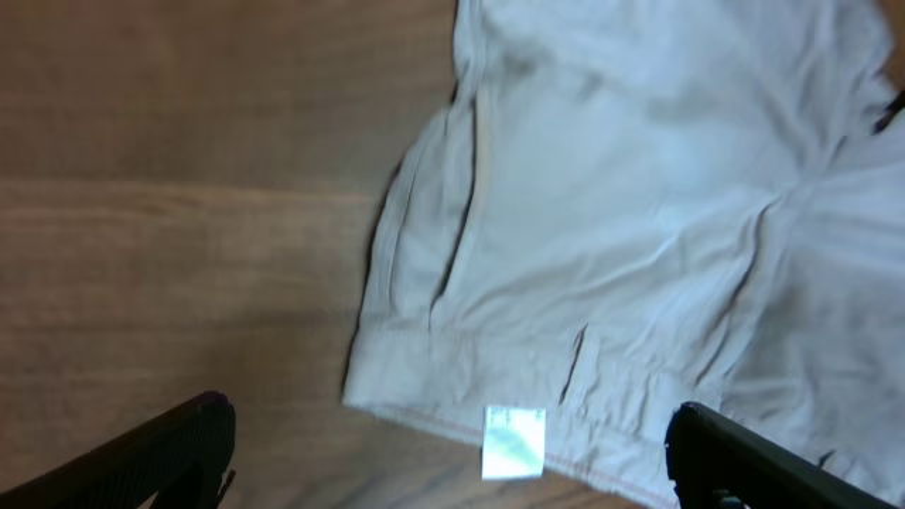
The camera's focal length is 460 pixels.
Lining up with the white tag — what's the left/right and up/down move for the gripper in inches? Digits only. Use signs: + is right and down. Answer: (1.4, 5.3)
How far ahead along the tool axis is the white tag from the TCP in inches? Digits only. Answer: 5.0
